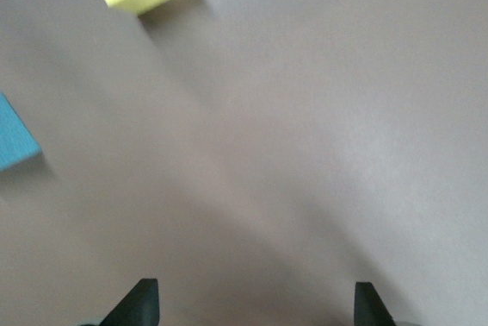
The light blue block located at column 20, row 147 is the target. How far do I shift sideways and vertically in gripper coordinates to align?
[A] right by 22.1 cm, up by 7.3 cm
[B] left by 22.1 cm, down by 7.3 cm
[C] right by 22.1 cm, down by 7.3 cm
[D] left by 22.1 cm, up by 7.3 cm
D
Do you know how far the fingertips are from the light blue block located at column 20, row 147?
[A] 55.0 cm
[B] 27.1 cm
B
